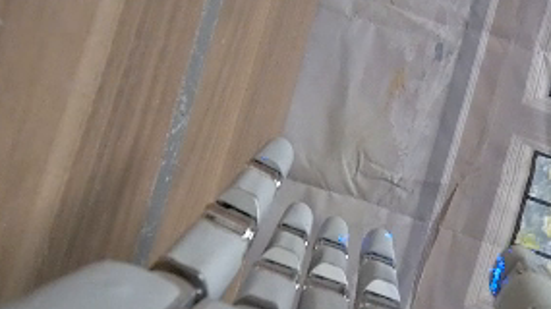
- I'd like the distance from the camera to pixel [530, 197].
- 45.6 centimetres
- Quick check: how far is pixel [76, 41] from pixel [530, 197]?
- 46.9 centimetres
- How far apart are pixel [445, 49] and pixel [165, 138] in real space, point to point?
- 38.9 centimetres
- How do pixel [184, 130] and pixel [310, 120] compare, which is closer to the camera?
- pixel [184, 130]
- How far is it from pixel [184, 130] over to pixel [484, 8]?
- 41.9 centimetres
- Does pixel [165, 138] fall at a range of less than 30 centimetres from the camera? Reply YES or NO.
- YES
